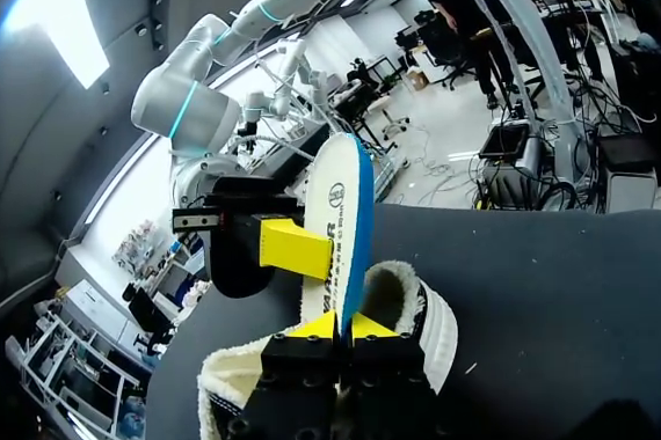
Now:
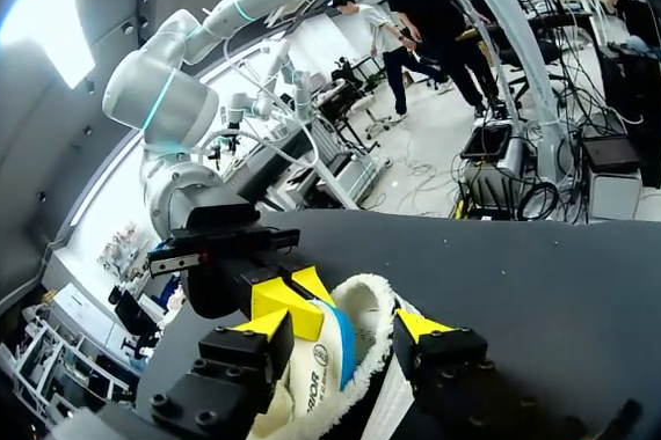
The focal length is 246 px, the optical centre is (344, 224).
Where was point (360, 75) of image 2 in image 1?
[375, 76]
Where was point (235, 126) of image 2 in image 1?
[253, 127]
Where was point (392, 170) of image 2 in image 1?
[409, 171]
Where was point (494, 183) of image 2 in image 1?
[512, 183]
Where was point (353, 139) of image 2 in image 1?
[370, 139]
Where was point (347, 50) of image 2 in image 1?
[362, 51]
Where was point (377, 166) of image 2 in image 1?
[395, 166]
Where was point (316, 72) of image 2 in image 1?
[331, 73]
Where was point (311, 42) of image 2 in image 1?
[325, 43]
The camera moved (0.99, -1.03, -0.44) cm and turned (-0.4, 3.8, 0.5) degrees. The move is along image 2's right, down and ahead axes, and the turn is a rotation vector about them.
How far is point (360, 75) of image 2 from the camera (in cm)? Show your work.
Same point in image 1: (375, 76)
Lens distortion: too large to triangulate
Estimated depth ≈ 439.9 cm
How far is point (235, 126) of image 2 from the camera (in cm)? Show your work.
Same point in image 1: (253, 127)
Lens distortion: too large to triangulate
Estimated depth ≈ 123.3 cm
